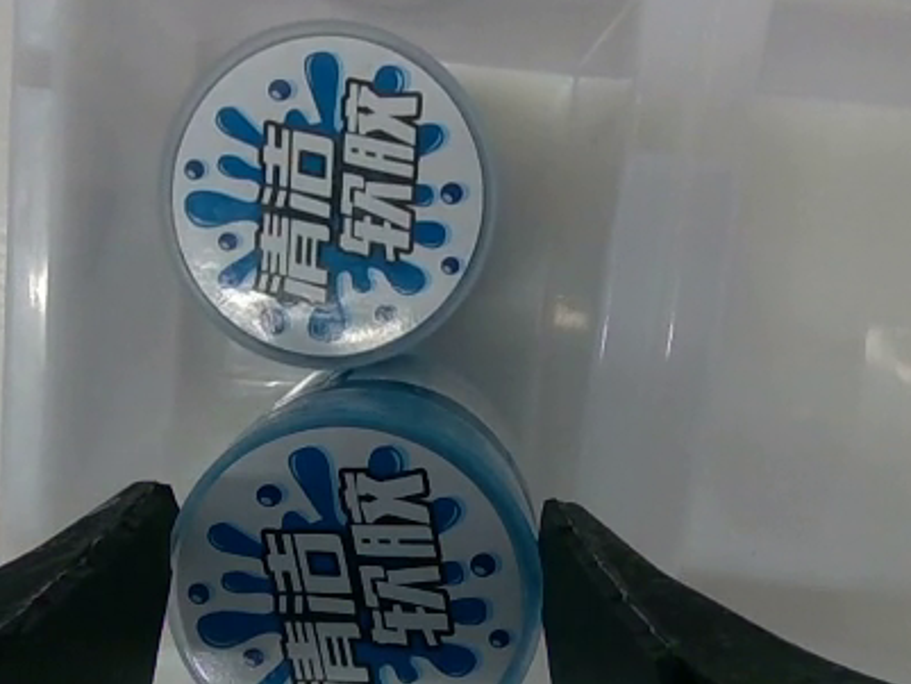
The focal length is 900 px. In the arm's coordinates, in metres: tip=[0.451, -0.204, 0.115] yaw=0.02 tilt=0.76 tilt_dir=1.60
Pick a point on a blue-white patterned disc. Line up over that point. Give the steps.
Blue-white patterned disc: at (355, 571)
Where the gripper would land: (356, 515)
Error right in the picture ≈ 0.000 m
Error up in the picture ≈ -0.008 m
Picture right, in the arm's axes = (cos(yaw), sin(yaw)) = (cos(0.02), sin(0.02)) = (1.000, 0.020)
Picture up, in the arm's axes = (-sin(yaw), cos(yaw)) = (-0.020, 1.000)
Move = error right × picture right + error up × picture up = 0.000 × (1.000, 0.020) + (-0.008) × (-0.020, 1.000) = (0.000, -0.008) m
New position = tip + move = (0.451, -0.204) + (0.000, -0.008) = (0.451, -0.212) m
Distance to move = √(0.000² + (-0.008)²) = 0.008 m
Lined up before moving (within 0.02 m)? 0.008 < 0.02, so yes
